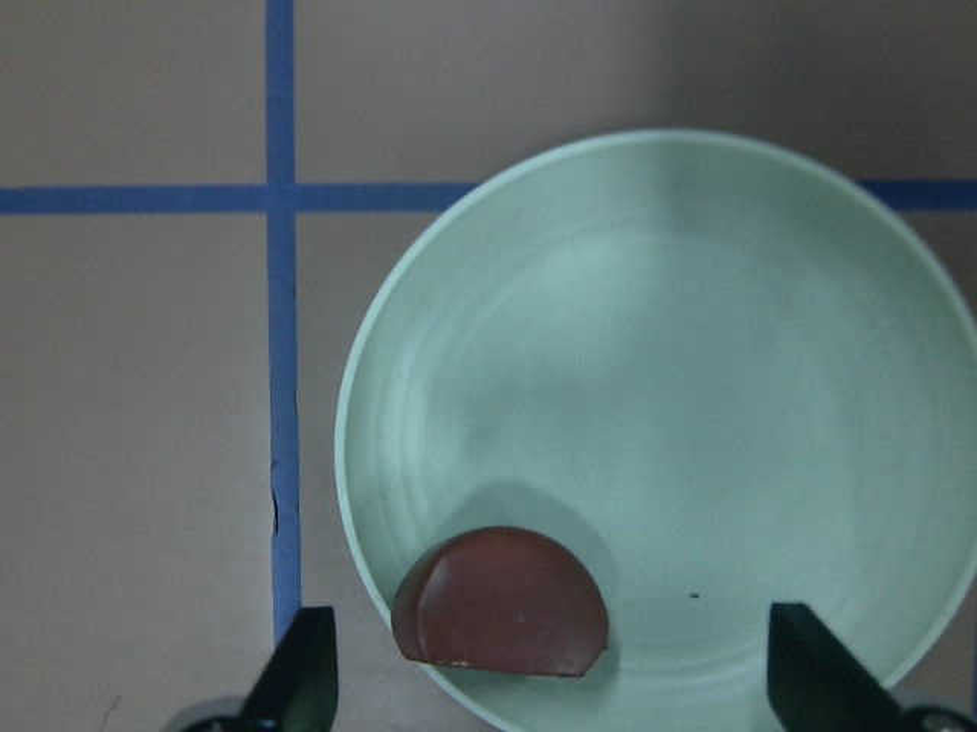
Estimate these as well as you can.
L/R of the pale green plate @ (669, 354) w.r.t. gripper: right
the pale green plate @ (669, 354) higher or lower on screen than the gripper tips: higher
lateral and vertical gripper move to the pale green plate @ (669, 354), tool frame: right: 0.046 metres / up: 0.054 metres
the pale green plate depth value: 0.232 metres
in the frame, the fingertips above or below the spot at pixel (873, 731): above
